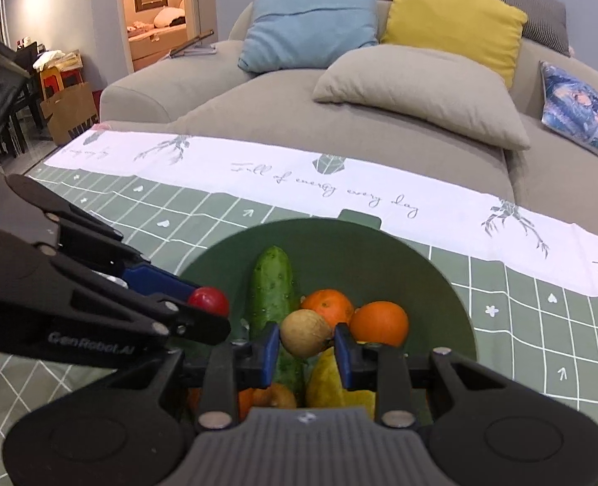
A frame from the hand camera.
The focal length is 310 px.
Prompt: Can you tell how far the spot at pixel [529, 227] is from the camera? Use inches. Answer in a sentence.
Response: The spot at pixel [529, 227] has a depth from the camera of 13.7 in.

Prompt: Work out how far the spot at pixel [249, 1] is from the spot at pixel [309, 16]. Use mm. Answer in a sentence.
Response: The estimated distance from the spot at pixel [309, 16] to the spot at pixel [249, 1] is 571 mm.

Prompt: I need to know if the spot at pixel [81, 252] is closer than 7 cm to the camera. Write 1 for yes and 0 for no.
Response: 0

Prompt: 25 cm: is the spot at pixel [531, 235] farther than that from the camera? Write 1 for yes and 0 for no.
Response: 1

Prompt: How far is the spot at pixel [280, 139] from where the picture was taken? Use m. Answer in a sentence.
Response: The depth of the spot at pixel [280, 139] is 0.519 m.

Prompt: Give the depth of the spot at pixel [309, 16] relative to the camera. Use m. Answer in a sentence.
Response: Along the camera's viewing axis, the spot at pixel [309, 16] is 0.799 m out.

